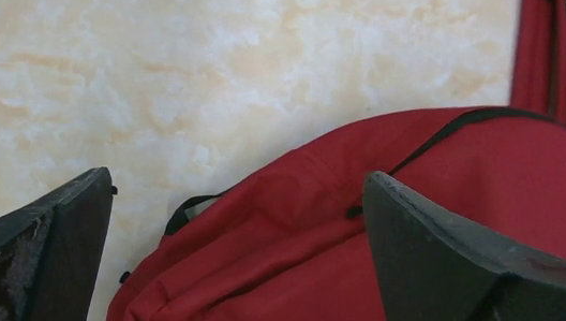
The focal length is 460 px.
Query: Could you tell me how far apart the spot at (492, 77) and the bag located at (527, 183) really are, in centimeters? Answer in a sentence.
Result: The vector from the spot at (492, 77) to the bag located at (527, 183) has a length of 18.9 centimeters.
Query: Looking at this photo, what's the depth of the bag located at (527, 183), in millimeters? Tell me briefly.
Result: The bag located at (527, 183) sits 364 millimeters from the camera.
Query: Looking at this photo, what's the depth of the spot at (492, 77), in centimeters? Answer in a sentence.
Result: Along the camera's viewing axis, the spot at (492, 77) is 51.5 centimeters out.
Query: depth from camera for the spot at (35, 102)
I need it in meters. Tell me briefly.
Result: The spot at (35, 102) sits 0.371 meters from the camera.
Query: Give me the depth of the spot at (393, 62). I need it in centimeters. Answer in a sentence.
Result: Measured from the camera, the spot at (393, 62) is 48.5 centimeters away.
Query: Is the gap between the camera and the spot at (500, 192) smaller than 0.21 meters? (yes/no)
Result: no
